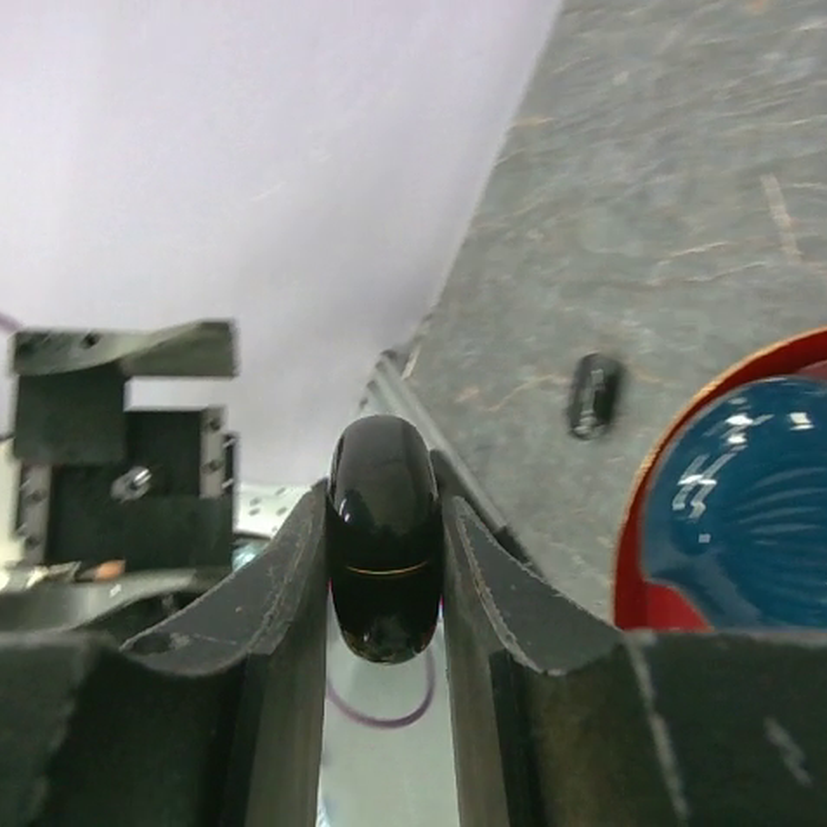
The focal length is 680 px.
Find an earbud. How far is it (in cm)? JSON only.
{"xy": [385, 531], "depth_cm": 12.7}
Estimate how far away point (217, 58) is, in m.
0.667
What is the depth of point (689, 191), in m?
0.488
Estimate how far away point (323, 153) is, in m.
0.745
